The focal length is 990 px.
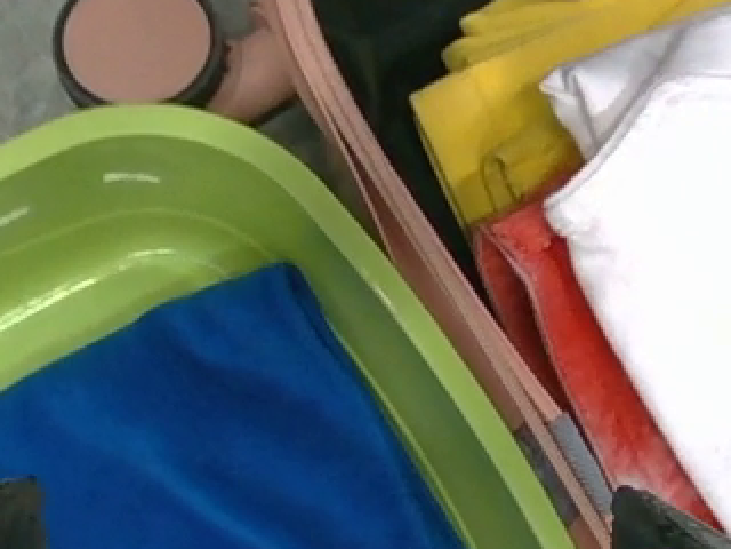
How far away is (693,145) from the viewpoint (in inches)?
11.35

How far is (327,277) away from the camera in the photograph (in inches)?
11.48

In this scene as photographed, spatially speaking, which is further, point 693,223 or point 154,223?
point 154,223

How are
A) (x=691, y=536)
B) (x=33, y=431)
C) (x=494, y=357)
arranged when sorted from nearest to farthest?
1. (x=691, y=536)
2. (x=494, y=357)
3. (x=33, y=431)

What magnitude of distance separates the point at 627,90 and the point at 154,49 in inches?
5.77

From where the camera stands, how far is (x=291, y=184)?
10.41 inches

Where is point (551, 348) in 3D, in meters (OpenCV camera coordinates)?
(0.058, 0.024, 0.308)

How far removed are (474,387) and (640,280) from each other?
2.41 inches

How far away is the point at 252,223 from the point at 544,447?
0.11 metres

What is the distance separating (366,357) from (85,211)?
9.7 cm

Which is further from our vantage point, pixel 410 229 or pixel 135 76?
pixel 135 76

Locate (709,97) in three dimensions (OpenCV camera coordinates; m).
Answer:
(0.100, -0.051, 0.293)

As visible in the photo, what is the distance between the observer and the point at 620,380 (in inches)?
12.46

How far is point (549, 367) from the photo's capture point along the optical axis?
0.32 metres

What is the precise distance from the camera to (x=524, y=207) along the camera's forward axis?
0.31m

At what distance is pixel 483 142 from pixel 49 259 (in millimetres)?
149

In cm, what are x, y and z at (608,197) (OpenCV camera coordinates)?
(6.9, -2.1, 28.3)

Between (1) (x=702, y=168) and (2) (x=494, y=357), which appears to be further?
(1) (x=702, y=168)

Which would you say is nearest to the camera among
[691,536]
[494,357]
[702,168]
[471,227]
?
[691,536]

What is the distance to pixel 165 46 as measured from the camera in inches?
12.65

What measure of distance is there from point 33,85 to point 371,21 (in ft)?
0.41

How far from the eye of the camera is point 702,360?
288mm

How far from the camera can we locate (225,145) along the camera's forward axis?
262 millimetres
